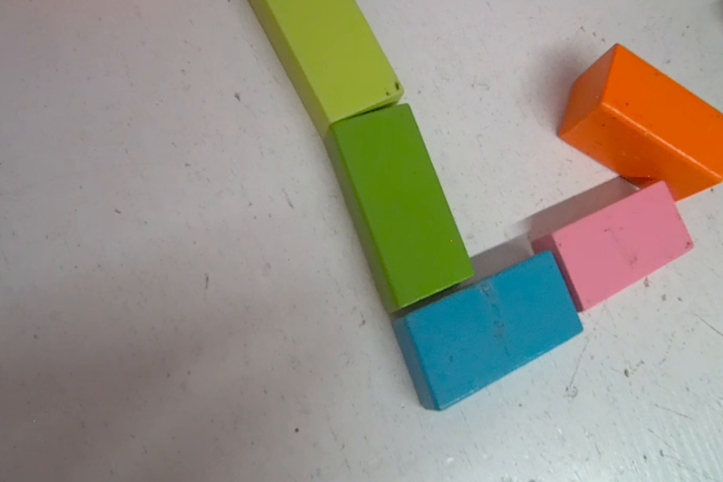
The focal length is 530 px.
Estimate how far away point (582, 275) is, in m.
0.19
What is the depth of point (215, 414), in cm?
15.0
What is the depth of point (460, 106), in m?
0.20
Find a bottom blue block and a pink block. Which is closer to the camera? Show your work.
Bottom blue block: pixel (477, 334), depth: about 16.8 cm
Pink block: pixel (629, 239), depth: about 19.7 cm
Depths: 16.8 < 19.7
Closer to the camera: bottom blue block
